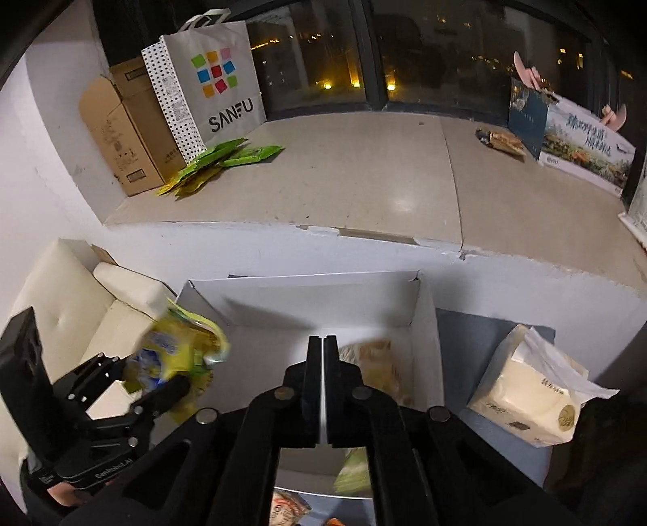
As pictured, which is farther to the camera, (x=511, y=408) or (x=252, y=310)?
(x=252, y=310)

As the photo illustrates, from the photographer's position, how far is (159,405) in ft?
0.43

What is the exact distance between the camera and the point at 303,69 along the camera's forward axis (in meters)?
0.55

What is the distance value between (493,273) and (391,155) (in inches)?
10.25

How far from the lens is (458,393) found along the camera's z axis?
0.25m

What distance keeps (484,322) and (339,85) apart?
713 mm

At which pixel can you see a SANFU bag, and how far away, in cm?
(218, 84), 47.8 cm

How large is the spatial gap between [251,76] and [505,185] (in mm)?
750

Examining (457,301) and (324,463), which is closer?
(324,463)

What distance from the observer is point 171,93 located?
0.40 m

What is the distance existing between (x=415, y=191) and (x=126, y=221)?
25.26 inches

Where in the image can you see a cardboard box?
[121, 129]

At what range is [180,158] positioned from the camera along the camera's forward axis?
553 millimetres

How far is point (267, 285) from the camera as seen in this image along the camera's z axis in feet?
0.90

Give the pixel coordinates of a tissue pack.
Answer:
(529, 393)

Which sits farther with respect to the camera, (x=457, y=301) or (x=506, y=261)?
(x=457, y=301)

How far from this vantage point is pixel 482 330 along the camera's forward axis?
287mm

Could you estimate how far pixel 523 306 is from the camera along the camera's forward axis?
246mm

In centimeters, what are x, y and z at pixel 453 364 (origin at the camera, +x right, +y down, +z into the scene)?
(17.2, 10.8, 27.2)

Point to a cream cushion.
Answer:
(81,315)

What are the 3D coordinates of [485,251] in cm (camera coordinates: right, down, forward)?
(17.8, -3.1, 22.0)
